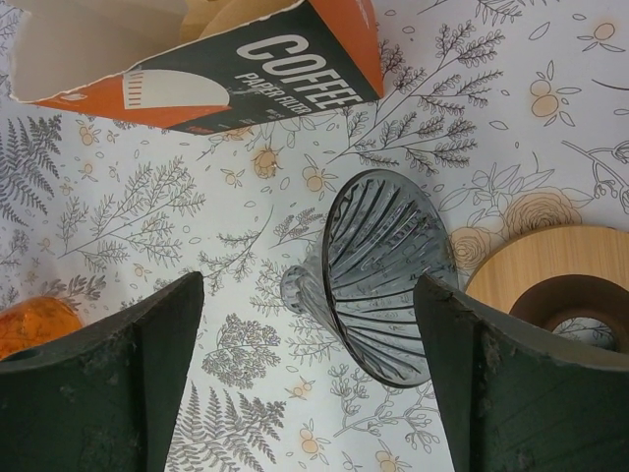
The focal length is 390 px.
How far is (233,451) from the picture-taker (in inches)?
12.20

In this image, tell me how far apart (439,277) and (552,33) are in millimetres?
145

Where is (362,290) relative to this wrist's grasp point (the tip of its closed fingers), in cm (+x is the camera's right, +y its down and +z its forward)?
(3.4, 1.7, 9.8)

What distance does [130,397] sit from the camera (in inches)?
3.54

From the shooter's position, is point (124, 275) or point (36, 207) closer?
point (124, 275)

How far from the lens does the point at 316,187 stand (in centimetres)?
25.7

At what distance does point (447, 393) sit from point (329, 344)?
0.524 ft

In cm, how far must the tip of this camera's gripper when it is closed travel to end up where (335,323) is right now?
2.4

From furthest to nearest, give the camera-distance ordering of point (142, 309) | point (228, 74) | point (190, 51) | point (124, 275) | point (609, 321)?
point (124, 275)
point (609, 321)
point (228, 74)
point (190, 51)
point (142, 309)

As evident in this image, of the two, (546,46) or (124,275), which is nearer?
(546,46)

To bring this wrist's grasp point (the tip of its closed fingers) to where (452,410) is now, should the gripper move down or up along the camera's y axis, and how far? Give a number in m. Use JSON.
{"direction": "down", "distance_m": 0.033}

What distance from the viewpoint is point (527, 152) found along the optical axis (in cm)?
21.4

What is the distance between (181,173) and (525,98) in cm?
23.3

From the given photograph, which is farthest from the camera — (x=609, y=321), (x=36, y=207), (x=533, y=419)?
(x=36, y=207)

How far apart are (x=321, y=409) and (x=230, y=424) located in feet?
0.269

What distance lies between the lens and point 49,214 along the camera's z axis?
1.127 feet

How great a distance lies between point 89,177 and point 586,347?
0.352 m

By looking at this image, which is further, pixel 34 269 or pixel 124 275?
pixel 34 269

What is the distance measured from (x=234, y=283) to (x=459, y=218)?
16.4 centimetres

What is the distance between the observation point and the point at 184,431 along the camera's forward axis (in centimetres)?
32.4

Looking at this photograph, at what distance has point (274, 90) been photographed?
0.647 feet

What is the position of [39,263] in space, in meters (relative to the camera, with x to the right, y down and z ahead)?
(-0.255, 0.024, 0.356)

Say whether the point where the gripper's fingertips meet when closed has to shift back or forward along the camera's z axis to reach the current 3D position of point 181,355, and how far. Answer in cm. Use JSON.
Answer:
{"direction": "back", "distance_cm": 2.5}

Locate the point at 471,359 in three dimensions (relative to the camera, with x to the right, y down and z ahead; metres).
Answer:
(0.040, 0.031, 0.098)

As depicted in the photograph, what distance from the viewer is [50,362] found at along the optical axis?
7.0 centimetres

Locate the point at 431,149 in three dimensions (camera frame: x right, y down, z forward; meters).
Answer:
(0.071, -0.052, 0.230)

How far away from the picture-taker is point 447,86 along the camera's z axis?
0.222m
